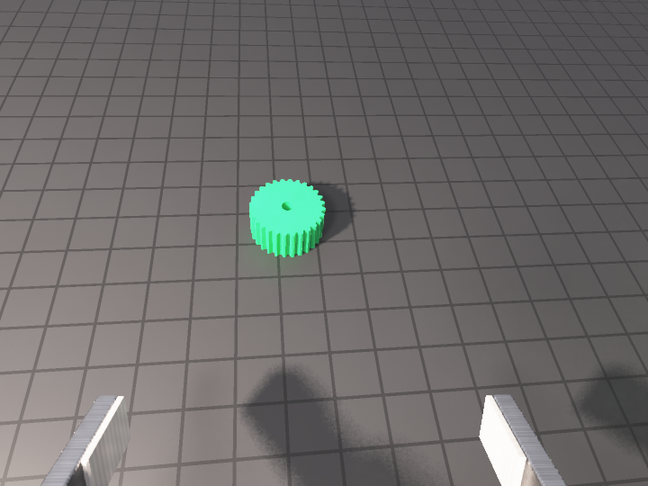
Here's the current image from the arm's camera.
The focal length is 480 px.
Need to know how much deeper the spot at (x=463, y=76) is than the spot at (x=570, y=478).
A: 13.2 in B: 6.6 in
B
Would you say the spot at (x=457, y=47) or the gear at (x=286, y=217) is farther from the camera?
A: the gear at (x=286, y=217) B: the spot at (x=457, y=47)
B
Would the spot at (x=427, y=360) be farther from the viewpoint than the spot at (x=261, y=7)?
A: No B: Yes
A
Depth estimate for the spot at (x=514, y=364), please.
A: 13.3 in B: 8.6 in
B
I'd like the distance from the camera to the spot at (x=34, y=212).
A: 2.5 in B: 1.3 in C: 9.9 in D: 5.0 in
C
